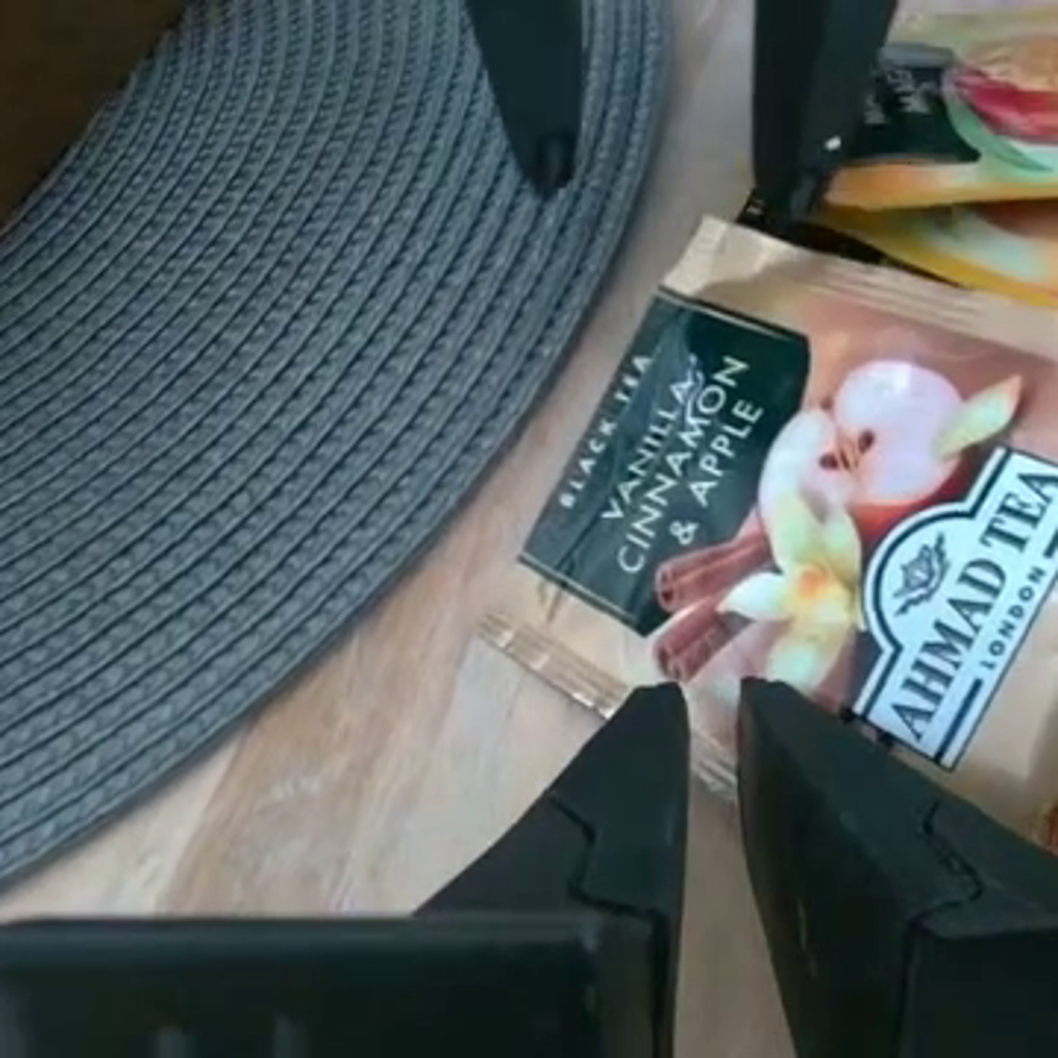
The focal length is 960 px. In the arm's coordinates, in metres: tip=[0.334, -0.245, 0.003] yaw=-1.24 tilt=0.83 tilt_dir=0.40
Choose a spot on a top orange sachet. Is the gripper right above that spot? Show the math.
Top orange sachet: at (1033, 104)
Where the gripper would land: (702, 721)
Offset right in the picture: about 0.051 m
Offset up in the picture: about 0.084 m
Picture right, in the arm's axes = (cos(yaw), sin(yaw)) = (cos(-1.24), sin(-1.24)) = (0.325, -0.946)
Picture up, in the arm's axes = (-sin(yaw), cos(yaw)) = (0.946, 0.325)
Move = offset right * picture right + offset up * picture up = 0.051 * (0.325, -0.946) + 0.084 * (0.946, 0.325) = (0.096, -0.021) m
Goal = tip + move = (0.334, -0.245) + (0.096, -0.021) = (0.430, -0.266) m
Distance to move = sqrt(0.096^2 + (-0.021)^2) = 0.098 m
Lined up (within 0.02 m)? 0.098 >= 0.02, so no
